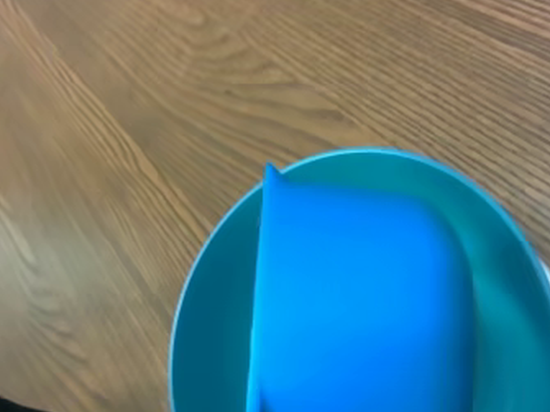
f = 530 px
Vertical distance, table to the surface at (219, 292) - 8 cm
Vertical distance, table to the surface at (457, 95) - 0 cm
